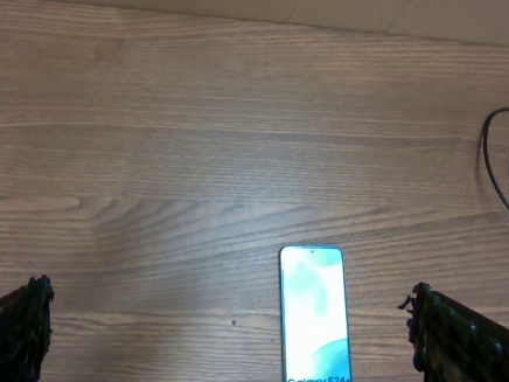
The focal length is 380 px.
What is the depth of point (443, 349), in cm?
8.5
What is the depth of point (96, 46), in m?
0.480
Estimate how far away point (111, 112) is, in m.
0.460
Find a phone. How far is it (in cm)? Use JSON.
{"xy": [312, 265], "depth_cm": 43.8}
